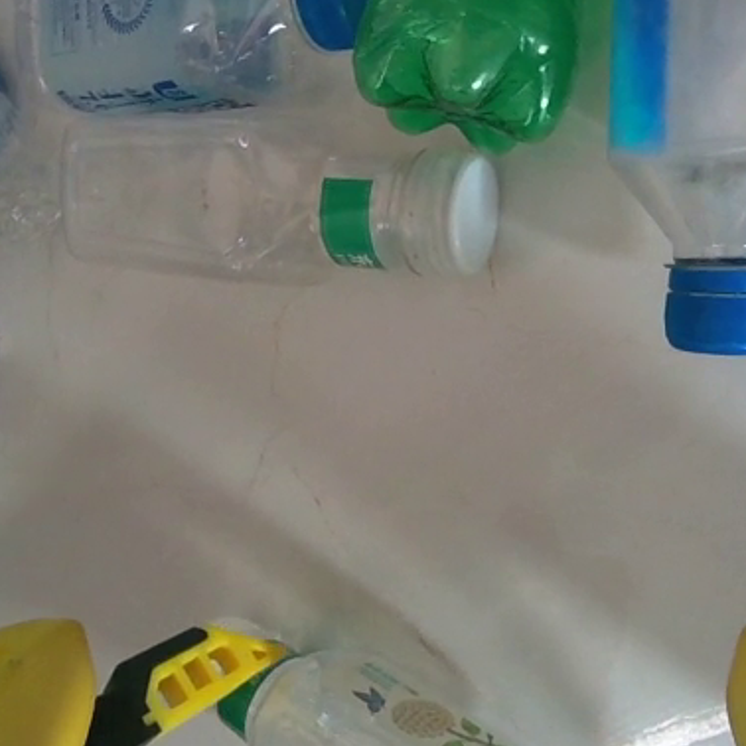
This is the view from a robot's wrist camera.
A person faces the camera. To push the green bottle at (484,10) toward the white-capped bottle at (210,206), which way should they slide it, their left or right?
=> right
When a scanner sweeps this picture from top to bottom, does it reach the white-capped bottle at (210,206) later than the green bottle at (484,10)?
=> yes
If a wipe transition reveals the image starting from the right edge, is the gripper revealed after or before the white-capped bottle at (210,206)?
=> before
